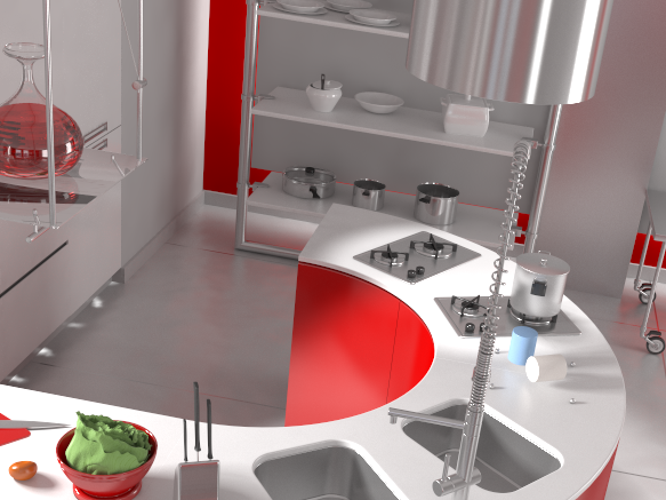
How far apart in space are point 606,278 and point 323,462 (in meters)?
3.53

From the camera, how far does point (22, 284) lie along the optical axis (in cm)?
435

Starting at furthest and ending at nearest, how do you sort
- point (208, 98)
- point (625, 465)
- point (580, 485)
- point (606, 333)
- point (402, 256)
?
point (208, 98) > point (606, 333) > point (625, 465) > point (402, 256) > point (580, 485)

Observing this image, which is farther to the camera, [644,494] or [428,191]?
[428,191]

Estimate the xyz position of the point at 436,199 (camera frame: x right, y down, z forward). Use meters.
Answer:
(0.56, -0.27, 5.47)

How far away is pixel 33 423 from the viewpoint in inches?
105

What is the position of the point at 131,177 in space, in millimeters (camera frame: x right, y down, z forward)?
(-1035, -369, 5369)

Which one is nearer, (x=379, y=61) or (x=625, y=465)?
(x=625, y=465)

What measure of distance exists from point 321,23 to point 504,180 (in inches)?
56.9

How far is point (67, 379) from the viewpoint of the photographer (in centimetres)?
454

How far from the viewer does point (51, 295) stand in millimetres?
4649

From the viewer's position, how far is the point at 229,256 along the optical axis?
5.90 metres

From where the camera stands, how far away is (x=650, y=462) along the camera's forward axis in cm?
430

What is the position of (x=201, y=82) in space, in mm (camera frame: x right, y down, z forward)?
(-783, -999, 6235)

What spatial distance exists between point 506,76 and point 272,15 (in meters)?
2.33

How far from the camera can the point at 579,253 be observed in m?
5.82

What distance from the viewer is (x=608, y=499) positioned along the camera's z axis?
4.03m

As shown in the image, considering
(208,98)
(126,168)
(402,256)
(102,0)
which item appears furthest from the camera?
(208,98)

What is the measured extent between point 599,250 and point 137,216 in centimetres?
260

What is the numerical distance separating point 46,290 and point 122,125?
0.99 m

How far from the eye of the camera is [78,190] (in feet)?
7.08

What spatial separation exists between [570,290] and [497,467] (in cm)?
314

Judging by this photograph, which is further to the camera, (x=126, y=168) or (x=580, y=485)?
(x=580, y=485)
